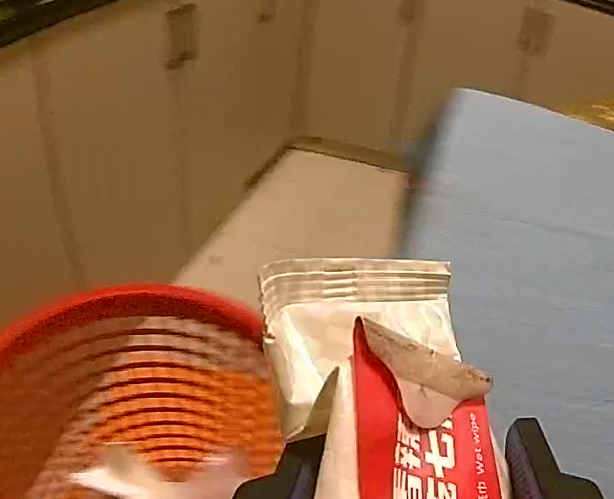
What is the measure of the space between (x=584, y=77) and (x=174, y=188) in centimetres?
122.1

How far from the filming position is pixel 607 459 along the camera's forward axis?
21.7 cm

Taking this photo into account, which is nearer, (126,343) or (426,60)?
(126,343)

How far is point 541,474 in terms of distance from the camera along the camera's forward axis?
0.286ft

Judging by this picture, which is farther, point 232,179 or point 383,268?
point 232,179

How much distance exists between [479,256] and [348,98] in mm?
1529

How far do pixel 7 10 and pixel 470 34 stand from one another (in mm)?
1307

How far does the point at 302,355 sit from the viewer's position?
127mm

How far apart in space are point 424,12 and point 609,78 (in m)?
0.605

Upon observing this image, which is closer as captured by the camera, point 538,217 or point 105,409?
point 105,409

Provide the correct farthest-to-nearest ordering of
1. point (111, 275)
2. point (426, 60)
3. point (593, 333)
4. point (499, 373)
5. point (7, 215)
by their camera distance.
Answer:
point (426, 60), point (111, 275), point (7, 215), point (593, 333), point (499, 373)

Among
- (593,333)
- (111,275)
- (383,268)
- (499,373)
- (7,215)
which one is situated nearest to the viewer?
(383,268)

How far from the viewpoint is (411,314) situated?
13.5 centimetres

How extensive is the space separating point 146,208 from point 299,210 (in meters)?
0.613

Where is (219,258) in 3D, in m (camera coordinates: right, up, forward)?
(-0.239, -0.021, 1.456)

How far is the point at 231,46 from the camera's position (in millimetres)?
1264

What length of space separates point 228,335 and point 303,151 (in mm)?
1713

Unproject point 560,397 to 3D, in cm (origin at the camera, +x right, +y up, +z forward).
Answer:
(12.9, -7.7, 24.8)

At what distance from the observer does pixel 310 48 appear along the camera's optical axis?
1723 mm

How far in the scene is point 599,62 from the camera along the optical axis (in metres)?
1.385

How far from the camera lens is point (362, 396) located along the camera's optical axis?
0.101m

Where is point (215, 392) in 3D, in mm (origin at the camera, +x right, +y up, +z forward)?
(-53, -78, 290)

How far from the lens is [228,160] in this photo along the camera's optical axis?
57.68 inches
